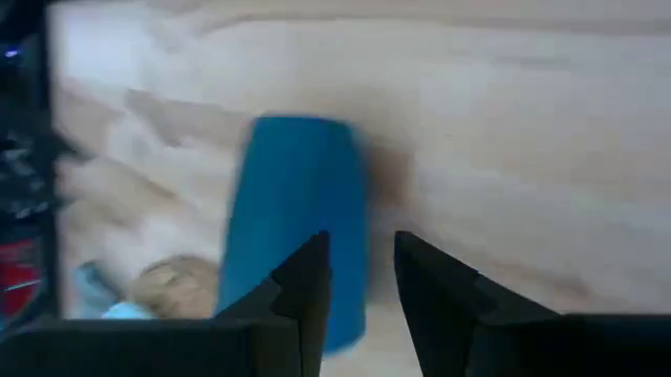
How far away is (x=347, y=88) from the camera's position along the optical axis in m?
0.19

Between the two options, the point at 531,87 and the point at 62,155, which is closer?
the point at 531,87

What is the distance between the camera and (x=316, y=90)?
20.5 cm

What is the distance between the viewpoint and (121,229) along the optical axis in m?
0.43

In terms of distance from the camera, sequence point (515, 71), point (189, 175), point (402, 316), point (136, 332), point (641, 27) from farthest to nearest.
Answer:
1. point (189, 175)
2. point (402, 316)
3. point (515, 71)
4. point (641, 27)
5. point (136, 332)

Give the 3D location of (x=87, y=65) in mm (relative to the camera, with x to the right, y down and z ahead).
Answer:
(-314, -159, 431)

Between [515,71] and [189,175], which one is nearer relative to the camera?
[515,71]

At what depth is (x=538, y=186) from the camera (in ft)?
0.46

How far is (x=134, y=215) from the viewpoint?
39.5cm

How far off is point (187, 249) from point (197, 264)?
2.1 cm

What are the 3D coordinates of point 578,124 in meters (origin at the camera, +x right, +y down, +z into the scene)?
(0.093, -0.025, 0.128)

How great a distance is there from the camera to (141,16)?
0.33 m

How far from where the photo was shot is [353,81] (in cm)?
18.8

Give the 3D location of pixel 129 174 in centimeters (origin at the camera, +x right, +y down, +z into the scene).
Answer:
(-23.6, -1.8, 39.2)

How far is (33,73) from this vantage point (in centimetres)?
53.3

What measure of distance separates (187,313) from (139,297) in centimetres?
9.8

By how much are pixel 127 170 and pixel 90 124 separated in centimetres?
12.0

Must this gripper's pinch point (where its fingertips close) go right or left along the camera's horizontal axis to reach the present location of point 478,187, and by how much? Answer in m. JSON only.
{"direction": "right", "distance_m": 0.055}

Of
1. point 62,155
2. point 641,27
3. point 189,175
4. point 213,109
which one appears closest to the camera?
point 641,27

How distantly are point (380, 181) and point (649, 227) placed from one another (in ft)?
0.36

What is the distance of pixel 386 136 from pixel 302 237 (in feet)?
0.24

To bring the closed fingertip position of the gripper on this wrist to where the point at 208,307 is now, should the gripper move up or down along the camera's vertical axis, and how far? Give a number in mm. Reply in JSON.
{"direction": "down", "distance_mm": 82}

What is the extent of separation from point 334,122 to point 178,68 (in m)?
0.21

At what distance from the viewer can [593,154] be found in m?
0.13

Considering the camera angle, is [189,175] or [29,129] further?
[29,129]

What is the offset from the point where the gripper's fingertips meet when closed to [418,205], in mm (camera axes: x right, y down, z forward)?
(33, -10, 64)

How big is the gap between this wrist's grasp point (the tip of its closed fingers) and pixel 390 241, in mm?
79
